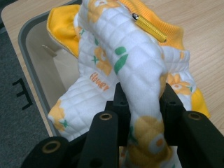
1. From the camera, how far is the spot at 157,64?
76 mm
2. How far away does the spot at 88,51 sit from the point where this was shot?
143 mm
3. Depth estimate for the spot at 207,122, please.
64 mm
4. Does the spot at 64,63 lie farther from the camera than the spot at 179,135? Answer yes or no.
yes
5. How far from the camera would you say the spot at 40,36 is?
280 mm
